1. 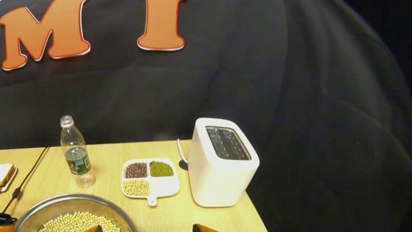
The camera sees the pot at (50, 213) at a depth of 0.25 m.
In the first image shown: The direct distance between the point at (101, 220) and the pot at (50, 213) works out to 0.13 m.
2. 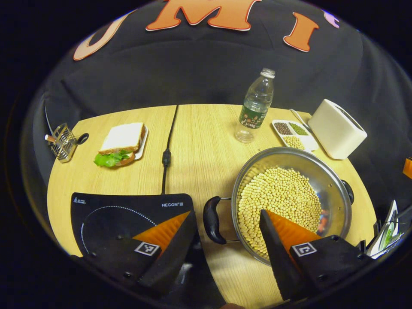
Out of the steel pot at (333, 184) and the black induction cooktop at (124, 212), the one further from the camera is the steel pot.
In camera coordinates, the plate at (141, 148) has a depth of 0.21 m.
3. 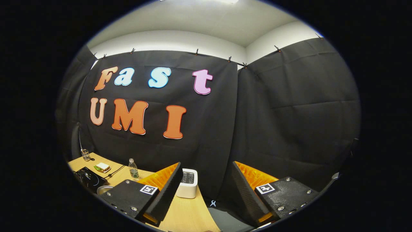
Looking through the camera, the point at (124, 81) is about 0.66 m away.
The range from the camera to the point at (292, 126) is 0.44 m.
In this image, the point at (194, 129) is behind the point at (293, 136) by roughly 0.43 m.
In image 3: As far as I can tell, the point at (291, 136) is 0.44 m from the camera.
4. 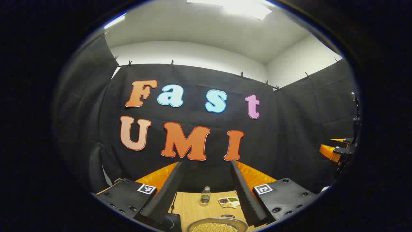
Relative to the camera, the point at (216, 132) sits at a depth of 0.64 m.
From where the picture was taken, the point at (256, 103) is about 0.71 m away.
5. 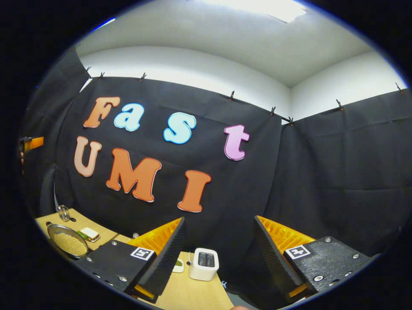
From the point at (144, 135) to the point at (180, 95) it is 0.37 m.
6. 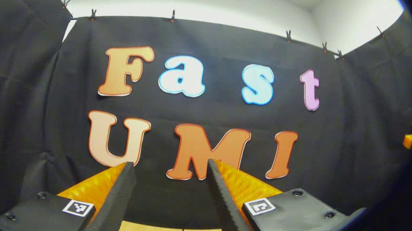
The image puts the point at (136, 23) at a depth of 0.69 m.
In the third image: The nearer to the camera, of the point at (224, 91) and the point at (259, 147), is the point at (259, 147).
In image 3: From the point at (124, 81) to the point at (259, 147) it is 1.26 m.
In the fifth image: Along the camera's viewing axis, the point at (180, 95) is 0.84 m out.
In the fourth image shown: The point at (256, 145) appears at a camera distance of 0.65 m.
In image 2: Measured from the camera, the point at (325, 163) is 0.16 m away.
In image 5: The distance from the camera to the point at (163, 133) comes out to 0.77 m.
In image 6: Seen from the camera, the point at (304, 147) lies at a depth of 0.74 m.
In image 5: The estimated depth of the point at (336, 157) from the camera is 0.52 m.
